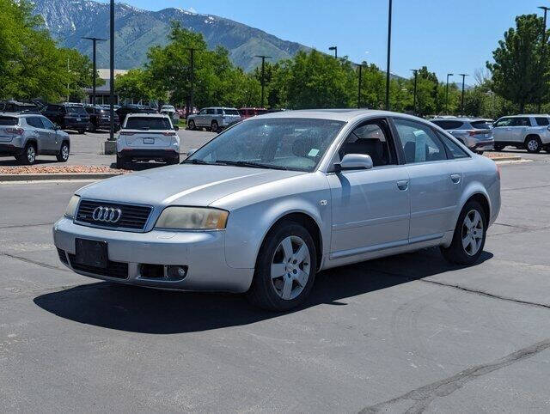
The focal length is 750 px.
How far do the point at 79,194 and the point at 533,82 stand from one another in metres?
53.1

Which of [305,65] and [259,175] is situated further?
[305,65]

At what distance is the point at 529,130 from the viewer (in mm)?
37125

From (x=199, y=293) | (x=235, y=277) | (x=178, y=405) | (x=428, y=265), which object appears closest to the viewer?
(x=178, y=405)

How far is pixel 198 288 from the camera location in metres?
5.44

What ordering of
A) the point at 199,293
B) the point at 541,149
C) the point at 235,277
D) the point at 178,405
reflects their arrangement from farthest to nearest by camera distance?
the point at 541,149 → the point at 199,293 → the point at 235,277 → the point at 178,405

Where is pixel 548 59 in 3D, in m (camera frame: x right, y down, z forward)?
(19.83, -10.68, 54.38)

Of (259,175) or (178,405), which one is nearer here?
(178,405)

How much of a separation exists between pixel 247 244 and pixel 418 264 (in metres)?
3.07

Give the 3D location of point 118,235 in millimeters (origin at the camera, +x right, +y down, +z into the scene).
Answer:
(-1136, 208, 5434)

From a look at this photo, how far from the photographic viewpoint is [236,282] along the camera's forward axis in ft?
18.1

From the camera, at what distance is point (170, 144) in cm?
2114

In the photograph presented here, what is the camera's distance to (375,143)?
704 centimetres

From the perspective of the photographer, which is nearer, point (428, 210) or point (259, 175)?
point (259, 175)

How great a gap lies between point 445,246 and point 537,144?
104 ft

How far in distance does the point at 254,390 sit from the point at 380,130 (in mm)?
3558

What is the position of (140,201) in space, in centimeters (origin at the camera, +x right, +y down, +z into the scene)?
(-99, -4, 550)

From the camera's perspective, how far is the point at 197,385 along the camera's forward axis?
4273mm

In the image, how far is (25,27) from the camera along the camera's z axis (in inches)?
1660

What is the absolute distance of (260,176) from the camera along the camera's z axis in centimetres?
599

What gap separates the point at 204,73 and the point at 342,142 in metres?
64.8

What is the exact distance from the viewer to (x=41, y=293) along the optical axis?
632 centimetres

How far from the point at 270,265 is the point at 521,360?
1901 millimetres
